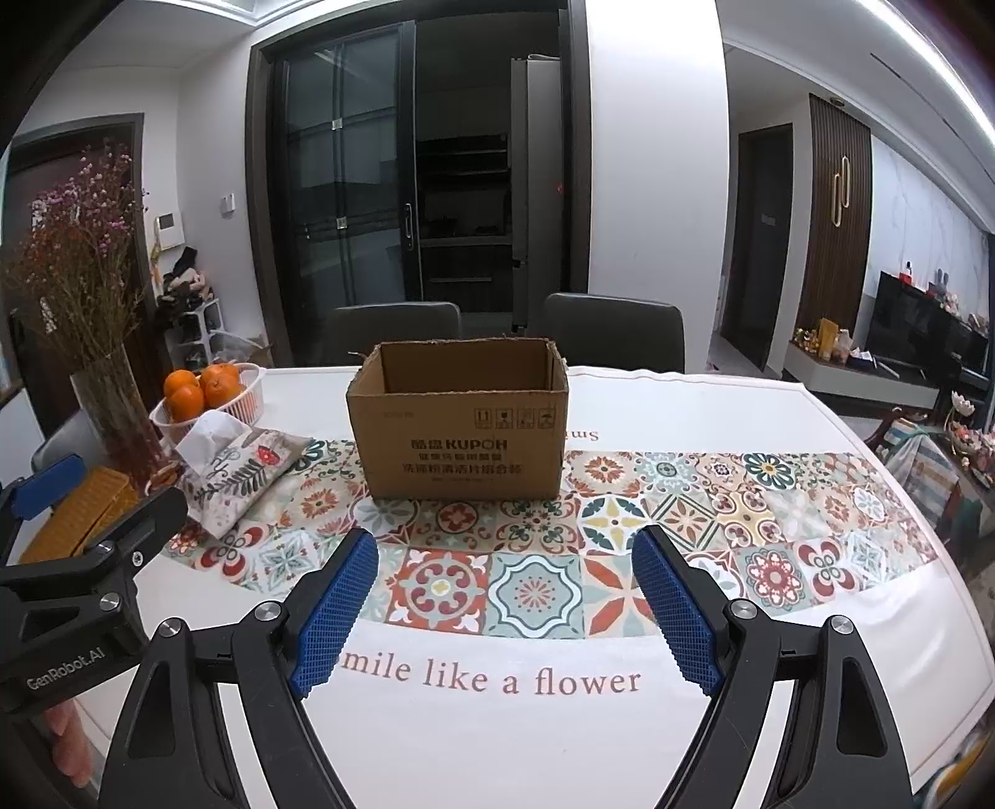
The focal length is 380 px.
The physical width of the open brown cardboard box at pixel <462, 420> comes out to 23.1 cm.
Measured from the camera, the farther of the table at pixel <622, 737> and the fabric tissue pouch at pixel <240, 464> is the fabric tissue pouch.
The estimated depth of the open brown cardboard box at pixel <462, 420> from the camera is 38.8 cm.
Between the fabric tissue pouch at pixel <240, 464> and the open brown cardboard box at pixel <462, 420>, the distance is 31.6 cm.
